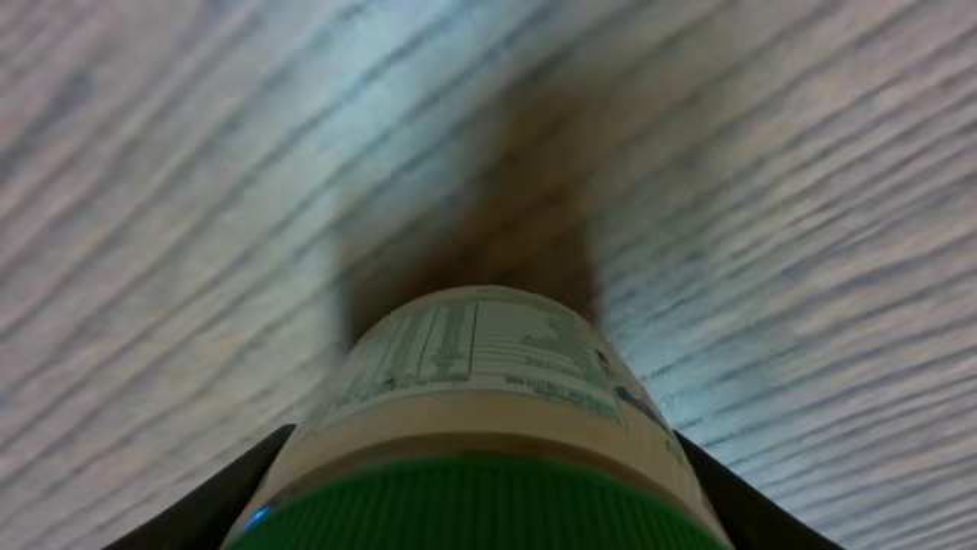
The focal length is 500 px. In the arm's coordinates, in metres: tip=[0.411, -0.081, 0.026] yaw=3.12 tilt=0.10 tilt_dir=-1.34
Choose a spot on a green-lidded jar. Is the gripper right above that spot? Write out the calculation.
Green-lidded jar: pixel (483, 440)
Spot straight below the gripper: (487, 373)
Error right in the image ≈ 0.001 m
Error up in the image ≈ 0.025 m (measured parallel to the ground, though from here the point appears below the landing spot)
Image right, in the arm's axes = (cos(yaw), sin(yaw)) = (cos(3.12), sin(3.12)) = (-1.000, 0.022)
Image up, in the arm's axes = (-sin(yaw), cos(yaw)) = (-0.022, -1.000)
Move = error right · image right + error up · image up = 0.001 · (-1.000, 0.022) + 0.025 · (-0.022, -1.000) = (-0.002, -0.025) m
New position = tip + move = (0.411, -0.081) + (-0.002, -0.025) = (0.409, -0.106) m
Length of the move = √((-0.002)² + (-0.025)²) = 0.025 m
Lined up (within 0.02 m)? 0.025 ≥ 0.02, so no
